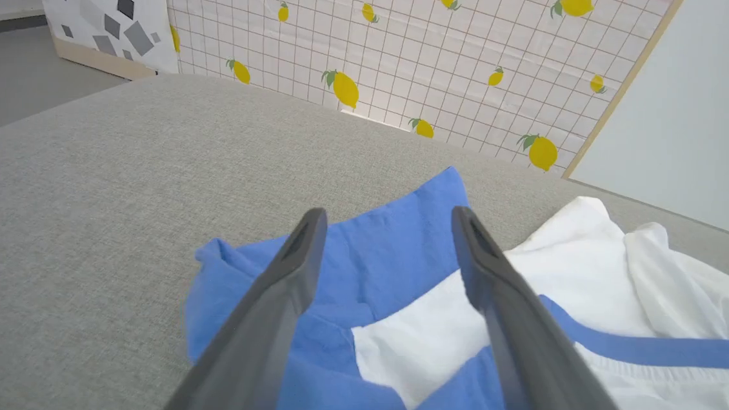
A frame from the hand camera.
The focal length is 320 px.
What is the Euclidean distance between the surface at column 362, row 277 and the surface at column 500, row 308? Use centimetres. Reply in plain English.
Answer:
14.1 cm
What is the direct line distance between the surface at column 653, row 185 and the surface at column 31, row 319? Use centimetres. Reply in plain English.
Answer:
roughly 141.3 cm
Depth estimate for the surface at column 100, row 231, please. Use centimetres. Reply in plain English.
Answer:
I'd say 20.5 cm.
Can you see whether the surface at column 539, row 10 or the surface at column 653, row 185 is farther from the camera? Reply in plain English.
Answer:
the surface at column 653, row 185
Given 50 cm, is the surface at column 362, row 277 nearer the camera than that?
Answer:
yep
